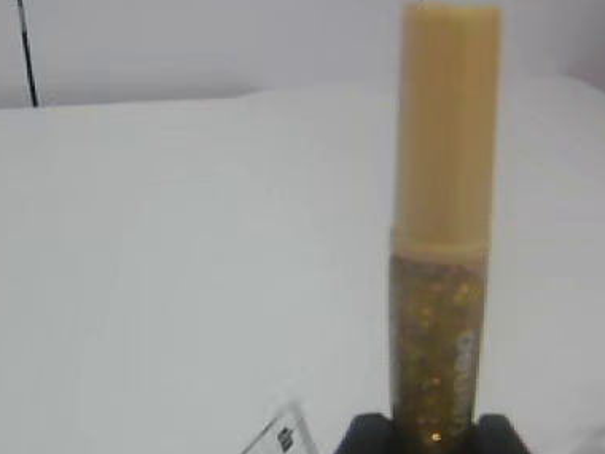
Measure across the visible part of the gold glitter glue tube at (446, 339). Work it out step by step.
Physical span ~ 1.3 cm
Edge pixels: (391, 336), (482, 341)
Apparent span = sqrt((482 - 391)**2 + (341 - 336)**2) = 91 px
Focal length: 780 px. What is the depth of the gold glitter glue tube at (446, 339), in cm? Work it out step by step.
Distance from the camera = focal length * physical span / apparent span = 780 * 1.3 / 91 = 11.1 cm
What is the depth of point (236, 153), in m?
0.680
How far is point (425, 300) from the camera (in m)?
0.105
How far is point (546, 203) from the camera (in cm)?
65.8
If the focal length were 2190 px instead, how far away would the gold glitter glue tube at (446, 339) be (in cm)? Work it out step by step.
Distance from the camera = focal length * physical span / apparent span = 2190 * 1.3 / 91 = 31.3 cm
